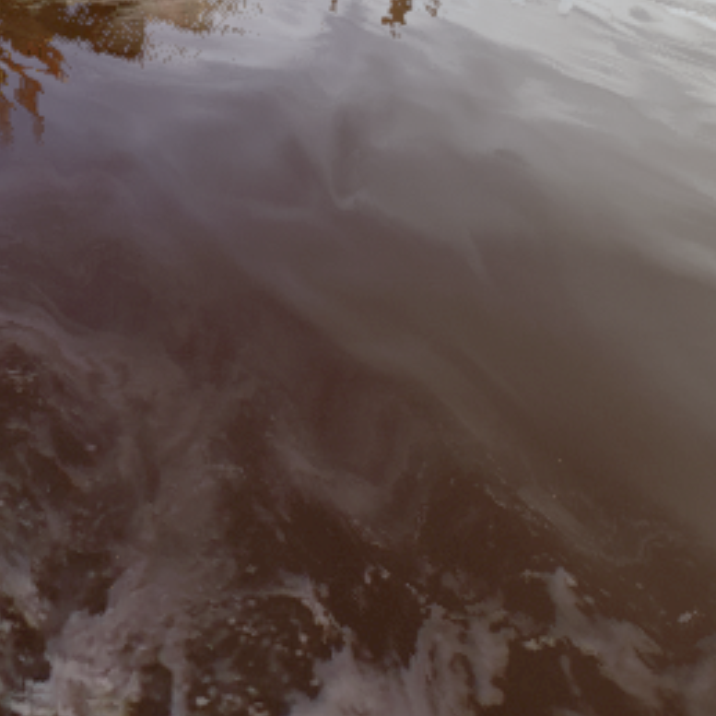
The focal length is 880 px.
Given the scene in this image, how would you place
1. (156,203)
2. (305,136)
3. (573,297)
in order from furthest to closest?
(305,136), (156,203), (573,297)

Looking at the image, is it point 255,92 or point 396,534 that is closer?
point 396,534

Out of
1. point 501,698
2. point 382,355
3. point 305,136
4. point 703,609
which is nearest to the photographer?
point 501,698

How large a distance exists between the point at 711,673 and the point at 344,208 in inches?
147

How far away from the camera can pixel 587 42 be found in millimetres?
11652

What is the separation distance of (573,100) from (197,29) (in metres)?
3.93

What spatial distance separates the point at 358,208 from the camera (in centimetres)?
582

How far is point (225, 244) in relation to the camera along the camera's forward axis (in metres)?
5.14

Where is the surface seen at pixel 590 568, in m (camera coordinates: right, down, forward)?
(0.85, 0.75, 3.22)

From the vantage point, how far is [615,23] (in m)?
13.3

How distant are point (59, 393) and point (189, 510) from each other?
35.6 inches

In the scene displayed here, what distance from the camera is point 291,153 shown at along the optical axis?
658 cm

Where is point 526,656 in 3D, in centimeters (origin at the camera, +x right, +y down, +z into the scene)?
(54, 94, 286)

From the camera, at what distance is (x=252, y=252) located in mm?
5085

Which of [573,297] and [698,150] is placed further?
[698,150]

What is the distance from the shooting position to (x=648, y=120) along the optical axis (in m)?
8.59

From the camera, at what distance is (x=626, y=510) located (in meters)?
3.52

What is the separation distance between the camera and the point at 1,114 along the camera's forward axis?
6566mm

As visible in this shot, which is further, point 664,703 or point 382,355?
point 382,355

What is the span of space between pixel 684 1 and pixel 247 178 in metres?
13.8

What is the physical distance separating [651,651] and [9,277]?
3.45m

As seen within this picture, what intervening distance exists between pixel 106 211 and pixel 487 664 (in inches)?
144

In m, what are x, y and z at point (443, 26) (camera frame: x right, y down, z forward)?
(1.16, -4.44, 11.43)
